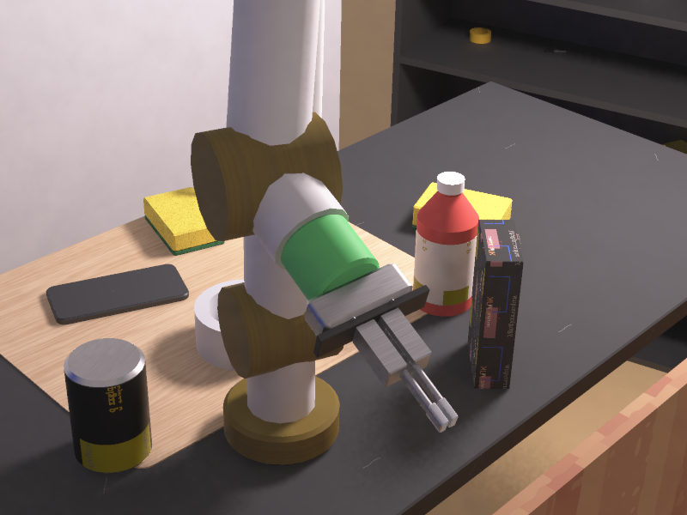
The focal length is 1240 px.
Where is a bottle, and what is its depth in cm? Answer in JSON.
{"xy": [446, 247], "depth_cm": 135.5}
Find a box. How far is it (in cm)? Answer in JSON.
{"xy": [495, 303], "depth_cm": 123.8}
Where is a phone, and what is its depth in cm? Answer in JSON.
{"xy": [116, 293], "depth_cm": 141.6}
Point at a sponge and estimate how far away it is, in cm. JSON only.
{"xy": [179, 221], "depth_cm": 151.2}
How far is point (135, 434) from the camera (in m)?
1.156
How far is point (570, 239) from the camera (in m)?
1.557
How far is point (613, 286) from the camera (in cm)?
146.6
